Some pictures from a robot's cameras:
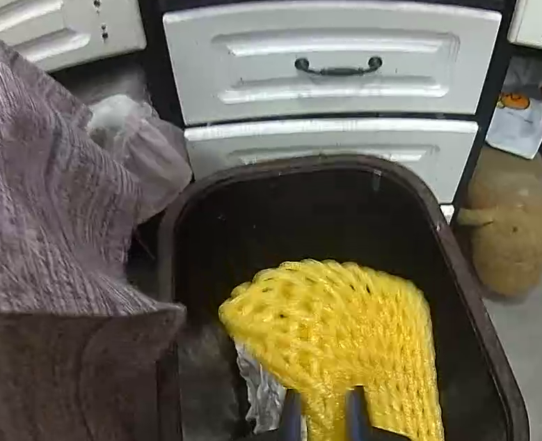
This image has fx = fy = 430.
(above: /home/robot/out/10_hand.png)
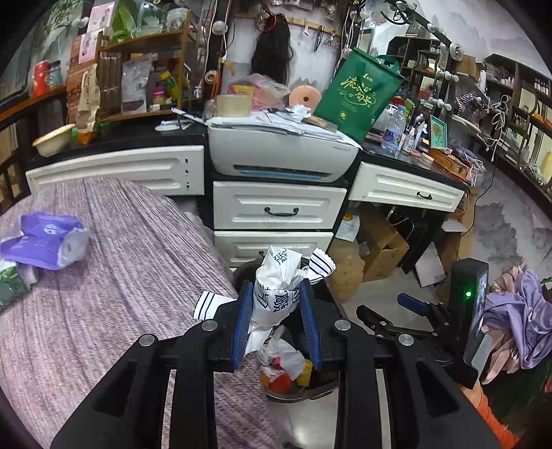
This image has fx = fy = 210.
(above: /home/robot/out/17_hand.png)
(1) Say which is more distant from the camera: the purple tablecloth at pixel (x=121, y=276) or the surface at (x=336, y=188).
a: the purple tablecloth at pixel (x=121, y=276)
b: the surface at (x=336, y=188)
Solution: b: the surface at (x=336, y=188)
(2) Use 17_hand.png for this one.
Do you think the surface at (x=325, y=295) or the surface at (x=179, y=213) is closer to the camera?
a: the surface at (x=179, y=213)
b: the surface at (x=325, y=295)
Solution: a: the surface at (x=179, y=213)
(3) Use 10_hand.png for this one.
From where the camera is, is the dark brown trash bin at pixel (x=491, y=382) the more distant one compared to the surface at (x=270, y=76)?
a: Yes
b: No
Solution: b: No
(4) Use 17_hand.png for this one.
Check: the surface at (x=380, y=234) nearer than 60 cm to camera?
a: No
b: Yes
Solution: a: No
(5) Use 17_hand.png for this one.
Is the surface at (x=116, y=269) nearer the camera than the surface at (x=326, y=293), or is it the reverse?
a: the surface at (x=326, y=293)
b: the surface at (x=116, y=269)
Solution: b: the surface at (x=116, y=269)
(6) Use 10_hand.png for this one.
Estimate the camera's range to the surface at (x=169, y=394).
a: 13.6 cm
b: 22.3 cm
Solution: b: 22.3 cm
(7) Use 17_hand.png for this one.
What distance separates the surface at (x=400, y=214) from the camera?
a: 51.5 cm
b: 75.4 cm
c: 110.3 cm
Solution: c: 110.3 cm
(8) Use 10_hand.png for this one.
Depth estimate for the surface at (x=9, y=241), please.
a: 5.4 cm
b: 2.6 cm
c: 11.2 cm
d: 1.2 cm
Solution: c: 11.2 cm
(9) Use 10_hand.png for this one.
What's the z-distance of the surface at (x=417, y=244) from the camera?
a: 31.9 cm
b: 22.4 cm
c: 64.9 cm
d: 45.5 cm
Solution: a: 31.9 cm
